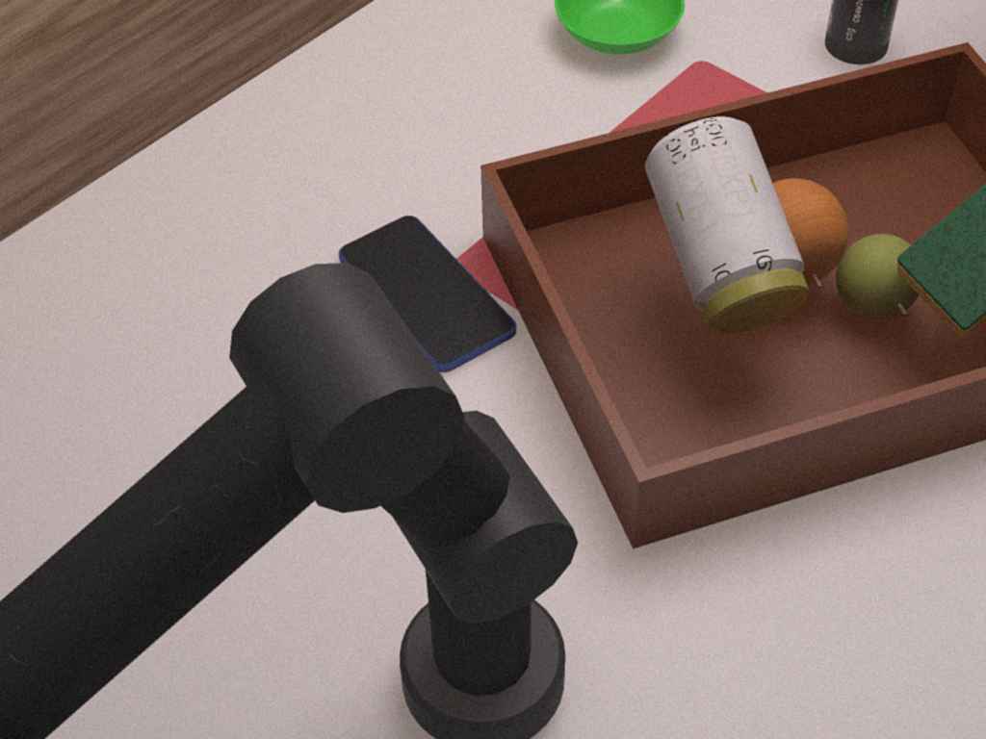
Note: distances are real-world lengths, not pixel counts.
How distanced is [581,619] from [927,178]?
1.583 ft

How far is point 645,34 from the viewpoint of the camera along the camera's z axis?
1.360m

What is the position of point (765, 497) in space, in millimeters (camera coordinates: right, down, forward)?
(178, 84, 1042)

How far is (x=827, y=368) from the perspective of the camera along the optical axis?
112.4 centimetres

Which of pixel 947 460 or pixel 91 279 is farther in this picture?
pixel 91 279

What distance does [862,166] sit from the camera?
125.3 cm

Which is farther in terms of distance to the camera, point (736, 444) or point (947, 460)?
point (947, 460)

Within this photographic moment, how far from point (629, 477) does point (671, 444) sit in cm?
9.7

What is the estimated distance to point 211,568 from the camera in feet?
2.233

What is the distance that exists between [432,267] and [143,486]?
20.80 inches

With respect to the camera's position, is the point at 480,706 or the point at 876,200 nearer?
the point at 480,706

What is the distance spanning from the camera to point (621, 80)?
132.9cm

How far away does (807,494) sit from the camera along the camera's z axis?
1057 millimetres

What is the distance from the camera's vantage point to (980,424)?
106.7 cm

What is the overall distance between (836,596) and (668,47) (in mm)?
546

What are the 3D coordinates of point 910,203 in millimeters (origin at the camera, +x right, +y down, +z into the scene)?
(321, -128, 1226)

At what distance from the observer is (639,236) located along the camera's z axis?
47.60 inches
